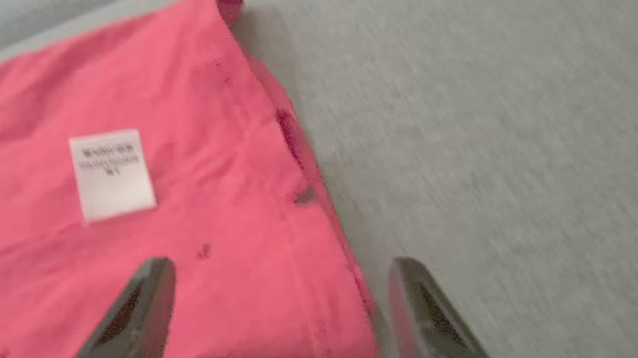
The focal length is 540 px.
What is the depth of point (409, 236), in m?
0.17
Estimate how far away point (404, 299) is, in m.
0.10
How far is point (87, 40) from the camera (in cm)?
28.2
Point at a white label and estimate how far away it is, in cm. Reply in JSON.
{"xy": [109, 159], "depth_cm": 20.4}
